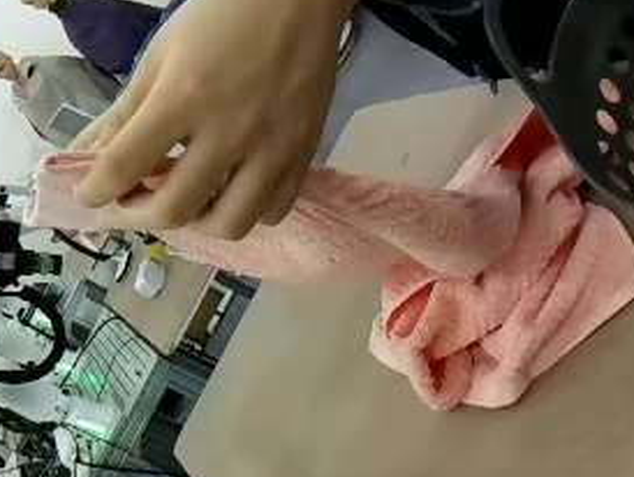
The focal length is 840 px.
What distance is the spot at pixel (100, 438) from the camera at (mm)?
2058 mm
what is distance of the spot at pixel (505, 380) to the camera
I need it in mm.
631 mm
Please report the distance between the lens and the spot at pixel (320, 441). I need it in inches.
34.0 in
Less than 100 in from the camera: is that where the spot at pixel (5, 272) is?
yes
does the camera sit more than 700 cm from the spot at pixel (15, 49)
no
